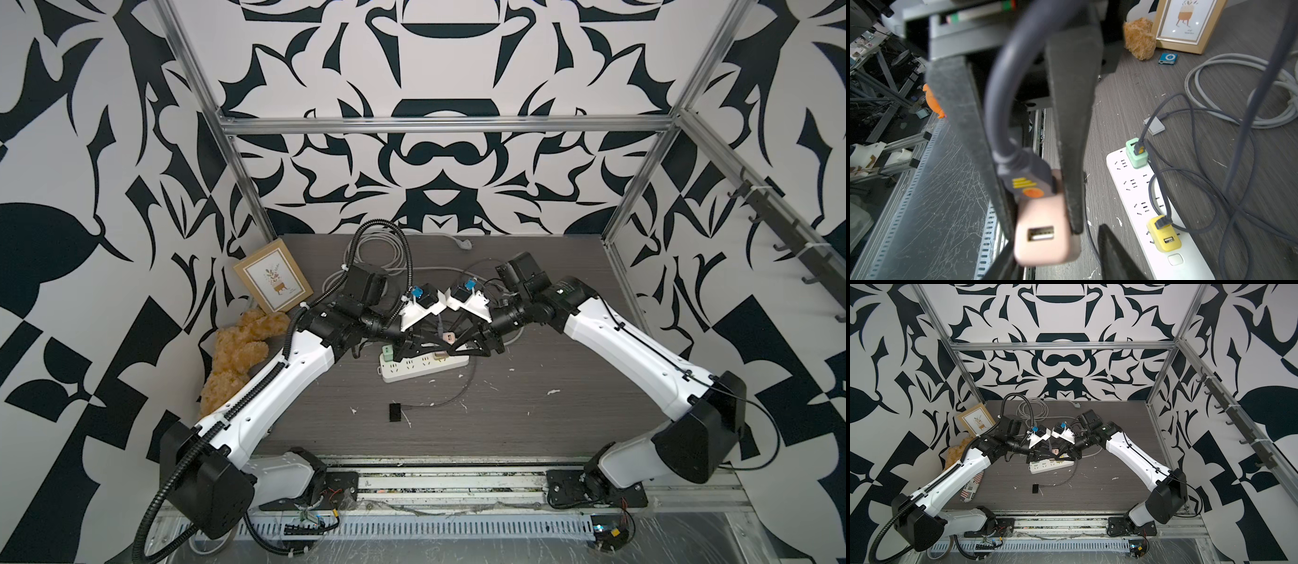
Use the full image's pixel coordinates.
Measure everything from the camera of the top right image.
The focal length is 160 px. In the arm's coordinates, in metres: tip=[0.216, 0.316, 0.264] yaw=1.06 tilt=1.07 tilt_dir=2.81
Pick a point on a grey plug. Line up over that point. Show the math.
Grey plug: pixel (1028, 180)
Going straight down, the gripper lands at: (1066, 230)
Gap right in the picture ~ -0.002 m
Gap up in the picture ~ 0.014 m
Picture right, in the arm's axes = (cos(yaw), sin(yaw)) = (cos(1.06), sin(1.06)) = (0.489, 0.872)
Picture up, in the arm's axes = (-sin(yaw), cos(yaw)) = (-0.872, 0.489)
Move = gap right * picture right + gap up * picture up = -0.002 * (0.489, 0.872) + 0.014 * (-0.872, 0.489) = (-0.013, 0.005) m
New position = tip + move = (0.216, 0.316) + (-0.013, 0.005) = (0.203, 0.321) m
Length of the move = sqrt((-0.013)**2 + 0.005**2) = 0.014 m
Lined up before moving (within 0.02 m)? 0.014 < 0.02, so yes
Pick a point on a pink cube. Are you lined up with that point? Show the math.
Pink cube: pixel (1046, 239)
Going straight down, the gripper lands at: (1066, 230)
Gap right in the picture ~ -0.001 m
Gap up in the picture ~ -0.005 m
Picture right, in the arm's axes = (cos(yaw), sin(yaw)) = (cos(1.06), sin(1.06)) = (0.489, 0.872)
Picture up, in the arm's axes = (-sin(yaw), cos(yaw)) = (-0.872, 0.489)
Move = gap right * picture right + gap up * picture up = -0.001 * (0.489, 0.872) + (-0.005) * (-0.872, 0.489) = (0.004, -0.003) m
New position = tip + move = (0.216, 0.316) + (0.004, -0.003) = (0.220, 0.313) m
Length of the move = sqrt(0.004**2 + (-0.003)**2) = 0.005 m
Lined up (within 0.02 m)? 0.005 < 0.02, so yes
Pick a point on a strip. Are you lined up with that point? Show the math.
Strip: pixel (1121, 179)
Going straight down, the gripper lands at: (1066, 230)
Gap right in the picture ~ 0.044 m
Gap up in the picture ~ 0.103 m
Picture right, in the arm's axes = (cos(yaw), sin(yaw)) = (cos(1.06), sin(1.06)) = (0.489, 0.872)
Picture up, in the arm's axes = (-sin(yaw), cos(yaw)) = (-0.872, 0.489)
Move = gap right * picture right + gap up * picture up = 0.044 * (0.489, 0.872) + 0.103 * (-0.872, 0.489) = (-0.068, 0.089) m
New position = tip + move = (0.216, 0.316) + (-0.068, 0.089) = (0.148, 0.405) m
Length of the move = sqrt((-0.068)**2 + 0.089**2) = 0.112 m
Lined up (within 0.02 m)? 0.112 >= 0.02, so no
